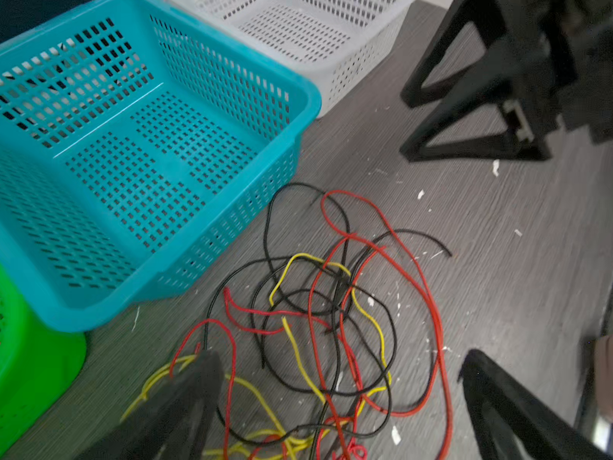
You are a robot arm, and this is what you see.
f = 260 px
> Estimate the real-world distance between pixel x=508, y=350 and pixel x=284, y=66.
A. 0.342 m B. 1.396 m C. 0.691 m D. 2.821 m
A
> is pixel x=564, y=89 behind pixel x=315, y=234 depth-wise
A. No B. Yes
A
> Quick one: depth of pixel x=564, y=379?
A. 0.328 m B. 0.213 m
B
